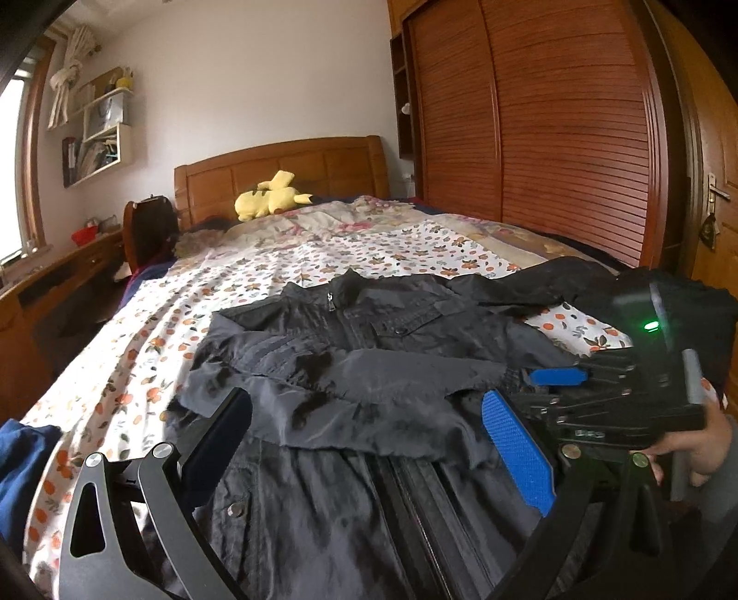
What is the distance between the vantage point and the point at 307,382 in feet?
1.126

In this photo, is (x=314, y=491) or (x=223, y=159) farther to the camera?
(x=223, y=159)

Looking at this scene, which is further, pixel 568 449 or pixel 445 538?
pixel 445 538

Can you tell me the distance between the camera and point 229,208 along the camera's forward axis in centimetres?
160.7

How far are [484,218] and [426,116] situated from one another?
2.554 ft

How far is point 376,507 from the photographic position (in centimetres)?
19.1

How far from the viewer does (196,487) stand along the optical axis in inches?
2.39

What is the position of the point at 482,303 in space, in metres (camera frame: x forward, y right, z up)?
(0.453, 0.196, 0.013)

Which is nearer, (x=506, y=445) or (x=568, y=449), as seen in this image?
(x=568, y=449)

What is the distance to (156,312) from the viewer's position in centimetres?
56.1

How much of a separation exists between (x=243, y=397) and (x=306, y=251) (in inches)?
35.44

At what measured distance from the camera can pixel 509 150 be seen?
3.004 feet

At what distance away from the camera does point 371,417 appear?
0.281 metres

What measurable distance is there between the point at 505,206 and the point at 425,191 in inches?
28.49

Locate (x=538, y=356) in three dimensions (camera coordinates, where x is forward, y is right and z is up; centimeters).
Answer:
(31.3, 21.9, -5.8)

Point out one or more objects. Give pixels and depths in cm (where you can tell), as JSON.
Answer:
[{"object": "folded sleeve", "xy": [369, 393], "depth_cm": 32.7}, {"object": "green light", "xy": [651, 326]}, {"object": "slatted wooden wardrobe", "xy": [554, 129], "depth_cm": 67.6}]

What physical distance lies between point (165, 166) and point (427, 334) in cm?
207.3

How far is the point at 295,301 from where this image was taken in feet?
1.861
